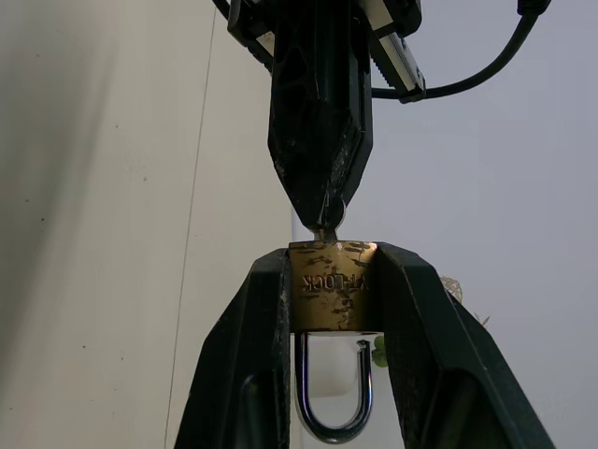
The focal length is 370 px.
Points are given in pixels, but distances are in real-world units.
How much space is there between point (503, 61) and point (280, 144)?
0.365ft

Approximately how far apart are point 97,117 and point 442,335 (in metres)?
0.279

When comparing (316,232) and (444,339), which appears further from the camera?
(316,232)

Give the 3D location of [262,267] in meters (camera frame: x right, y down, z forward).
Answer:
(-0.007, 0.010, 0.087)

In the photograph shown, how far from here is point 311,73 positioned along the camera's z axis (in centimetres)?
10.2

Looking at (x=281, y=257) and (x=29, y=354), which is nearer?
(x=281, y=257)

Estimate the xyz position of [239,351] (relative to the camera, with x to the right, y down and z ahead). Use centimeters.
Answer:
(-0.9, 2.2, 6.3)

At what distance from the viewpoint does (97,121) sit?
0.264m

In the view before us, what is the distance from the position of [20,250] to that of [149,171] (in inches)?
5.17

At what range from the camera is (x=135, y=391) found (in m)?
0.252

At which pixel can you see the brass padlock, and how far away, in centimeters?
(334, 299), 9.1 centimeters

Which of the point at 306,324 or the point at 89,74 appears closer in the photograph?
the point at 306,324

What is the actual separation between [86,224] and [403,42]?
21.4 cm

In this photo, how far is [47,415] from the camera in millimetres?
190

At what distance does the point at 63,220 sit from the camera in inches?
8.72

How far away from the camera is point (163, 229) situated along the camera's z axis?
1.028 feet

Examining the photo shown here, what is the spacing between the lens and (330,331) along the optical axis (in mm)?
91

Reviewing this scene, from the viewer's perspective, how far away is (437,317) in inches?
2.59
